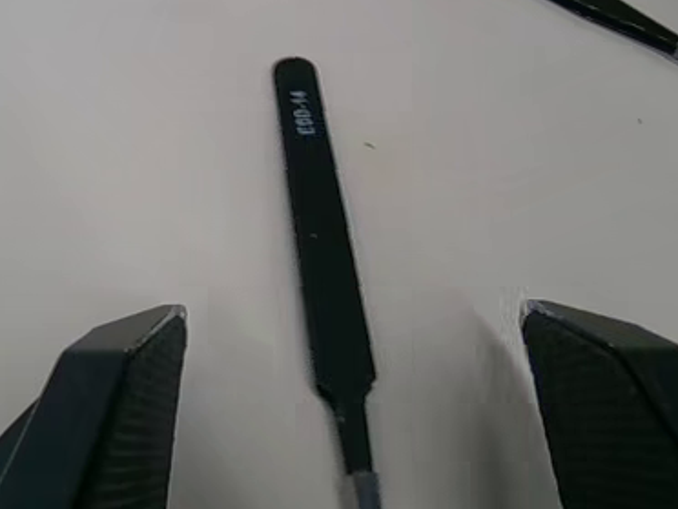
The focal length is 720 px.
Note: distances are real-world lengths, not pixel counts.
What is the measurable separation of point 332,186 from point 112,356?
6.7 centimetres

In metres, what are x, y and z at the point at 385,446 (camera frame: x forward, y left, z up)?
(0.103, -0.007, -0.027)

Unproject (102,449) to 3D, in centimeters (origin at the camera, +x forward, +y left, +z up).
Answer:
(6.2, 2.1, -1.7)

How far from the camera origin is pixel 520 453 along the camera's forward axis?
10.4cm

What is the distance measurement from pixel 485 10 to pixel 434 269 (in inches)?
3.58

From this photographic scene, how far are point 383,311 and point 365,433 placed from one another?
2.3 centimetres

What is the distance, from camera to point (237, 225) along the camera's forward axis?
0.415ft

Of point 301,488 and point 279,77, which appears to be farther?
point 279,77

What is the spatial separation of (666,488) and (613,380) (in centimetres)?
1.3

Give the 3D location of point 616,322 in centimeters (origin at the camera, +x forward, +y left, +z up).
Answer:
(8.9, -3.3, -0.8)

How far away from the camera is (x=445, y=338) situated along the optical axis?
4.53 inches

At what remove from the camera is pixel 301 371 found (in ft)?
0.358

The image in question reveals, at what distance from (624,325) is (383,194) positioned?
0.058 meters

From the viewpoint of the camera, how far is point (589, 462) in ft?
0.264

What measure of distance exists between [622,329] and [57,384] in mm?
63

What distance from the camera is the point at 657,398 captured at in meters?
0.069

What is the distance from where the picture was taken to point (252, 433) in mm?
102

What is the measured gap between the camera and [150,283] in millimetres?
117

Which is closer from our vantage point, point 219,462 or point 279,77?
point 219,462

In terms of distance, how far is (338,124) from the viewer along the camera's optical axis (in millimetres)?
146
